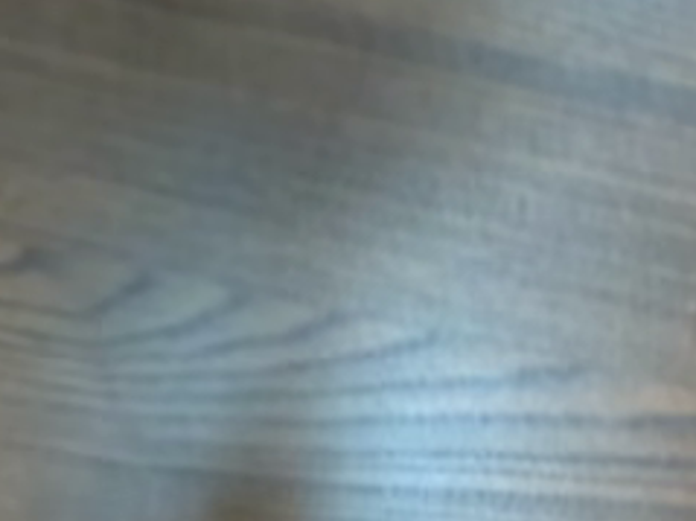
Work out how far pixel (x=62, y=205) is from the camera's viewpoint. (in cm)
29.2 cm
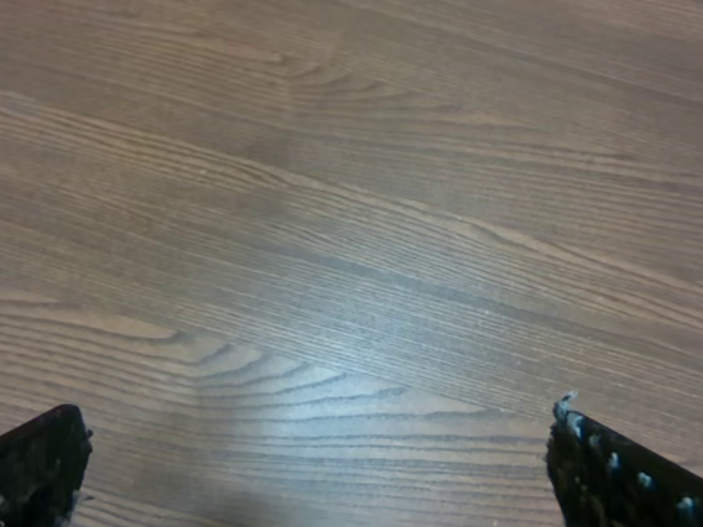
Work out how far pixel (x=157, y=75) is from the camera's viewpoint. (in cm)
42.9 cm
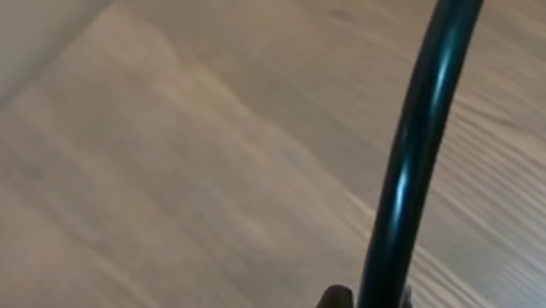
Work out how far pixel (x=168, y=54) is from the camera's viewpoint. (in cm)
56.1 cm
